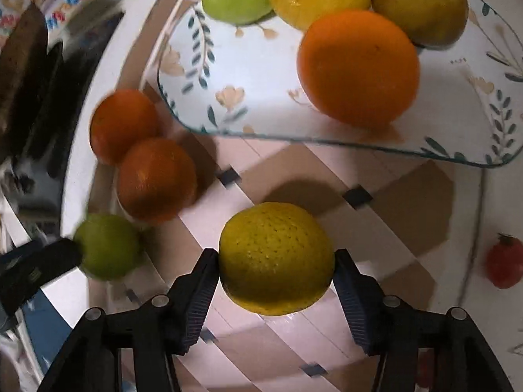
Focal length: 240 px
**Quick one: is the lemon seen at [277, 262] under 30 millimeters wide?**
no

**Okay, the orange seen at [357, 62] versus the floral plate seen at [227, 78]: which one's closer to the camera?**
the orange

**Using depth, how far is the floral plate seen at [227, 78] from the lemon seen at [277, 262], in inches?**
5.0 inches

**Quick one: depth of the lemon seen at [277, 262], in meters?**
0.091 meters

